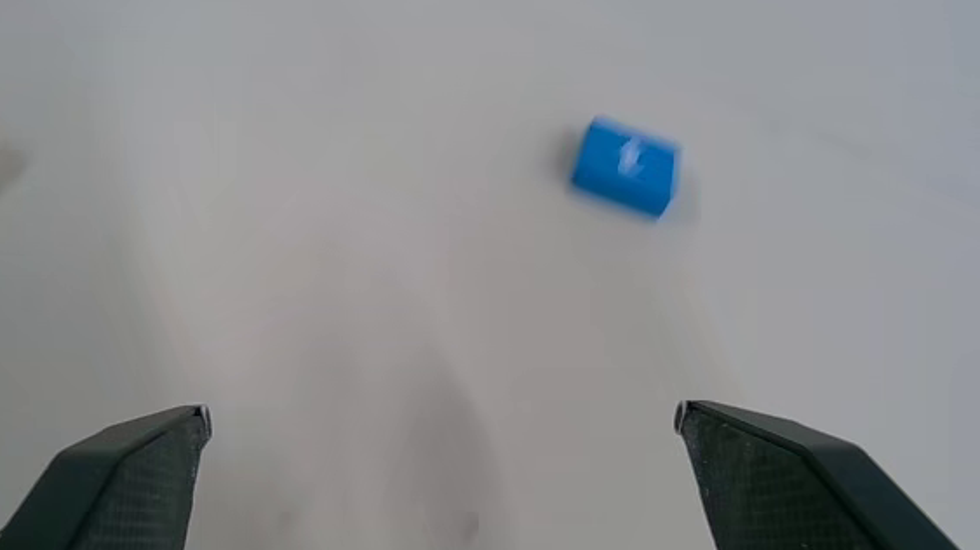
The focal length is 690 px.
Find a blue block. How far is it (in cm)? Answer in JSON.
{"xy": [625, 164], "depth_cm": 19.9}
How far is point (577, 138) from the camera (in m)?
0.214
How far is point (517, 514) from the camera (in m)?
0.146
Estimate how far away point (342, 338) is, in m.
0.164
